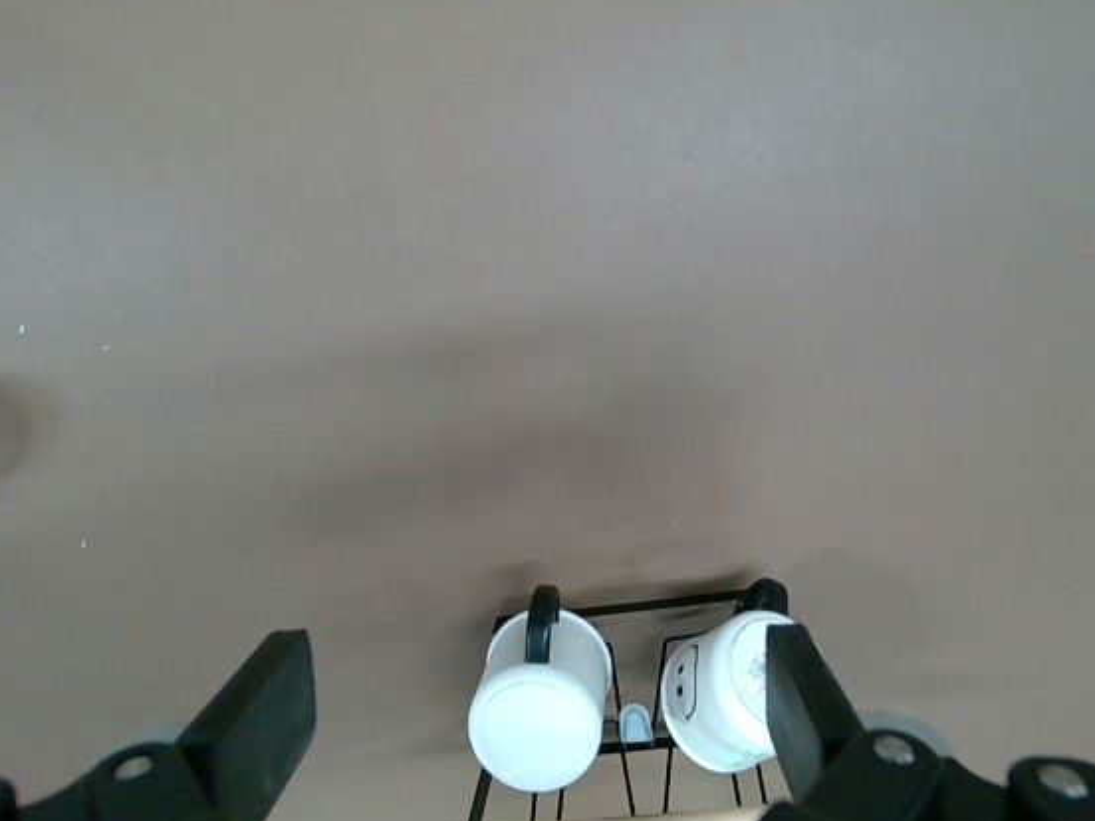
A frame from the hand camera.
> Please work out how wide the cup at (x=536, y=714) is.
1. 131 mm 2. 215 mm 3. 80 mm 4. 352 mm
3
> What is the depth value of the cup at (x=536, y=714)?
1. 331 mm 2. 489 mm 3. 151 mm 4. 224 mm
2
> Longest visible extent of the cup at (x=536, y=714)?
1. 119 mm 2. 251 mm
1
